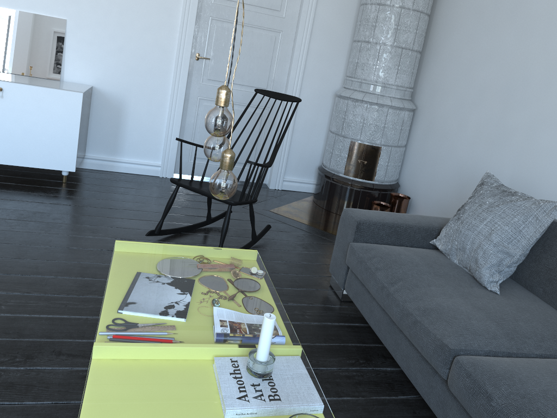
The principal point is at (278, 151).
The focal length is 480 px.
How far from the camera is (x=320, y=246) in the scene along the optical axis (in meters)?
3.40

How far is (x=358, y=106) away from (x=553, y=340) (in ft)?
8.26

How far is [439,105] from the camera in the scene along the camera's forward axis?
13.0ft

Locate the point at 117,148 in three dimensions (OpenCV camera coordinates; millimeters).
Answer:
(-1433, -32, 4257)

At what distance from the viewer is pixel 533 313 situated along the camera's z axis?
2.02 metres

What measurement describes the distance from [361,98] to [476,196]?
1.73m

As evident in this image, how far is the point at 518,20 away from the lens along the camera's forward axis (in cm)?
320

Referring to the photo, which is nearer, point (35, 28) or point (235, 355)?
point (35, 28)

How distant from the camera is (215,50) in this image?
432cm

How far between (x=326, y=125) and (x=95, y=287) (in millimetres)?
2854

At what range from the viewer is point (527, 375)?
1.55 m

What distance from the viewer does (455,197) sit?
3.61 meters

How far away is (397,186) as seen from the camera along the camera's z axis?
4.32 m

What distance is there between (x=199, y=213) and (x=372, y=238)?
4.96 feet

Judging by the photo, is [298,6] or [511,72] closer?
[511,72]

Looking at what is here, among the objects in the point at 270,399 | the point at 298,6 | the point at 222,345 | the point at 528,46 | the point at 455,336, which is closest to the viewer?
the point at 455,336

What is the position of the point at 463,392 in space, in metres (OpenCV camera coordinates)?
(0.60, 0.78, 1.56)

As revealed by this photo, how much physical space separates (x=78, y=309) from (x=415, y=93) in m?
3.30

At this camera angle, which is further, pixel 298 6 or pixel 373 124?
pixel 298 6

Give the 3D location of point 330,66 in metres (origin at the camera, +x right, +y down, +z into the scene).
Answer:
(0.49, -0.81, 4.55)

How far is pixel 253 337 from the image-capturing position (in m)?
10.5

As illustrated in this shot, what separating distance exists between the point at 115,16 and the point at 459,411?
3694mm

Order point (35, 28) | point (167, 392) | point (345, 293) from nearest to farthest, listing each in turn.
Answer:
1. point (345, 293)
2. point (35, 28)
3. point (167, 392)
